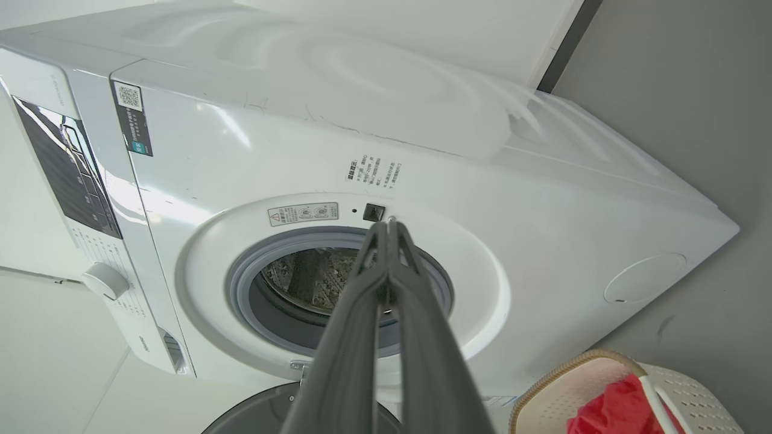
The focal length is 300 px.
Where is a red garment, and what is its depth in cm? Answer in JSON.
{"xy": [617, 413], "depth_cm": 36.9}
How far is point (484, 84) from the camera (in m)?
0.62
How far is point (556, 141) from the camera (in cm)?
40.8
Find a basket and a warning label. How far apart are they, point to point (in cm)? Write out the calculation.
Basket: pixel (575, 383), depth ≈ 45.1 cm
Warning label: pixel (309, 211), depth ≈ 33.9 cm
Difference in the image plane ≈ 46.7 cm
Depth difference = 45.1 − 33.9 = 11.2 cm
Distance = √(difference in the image plane² + depth difference²) = √(46.7² + 11.2²) = 48.0 cm
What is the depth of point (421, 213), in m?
0.34
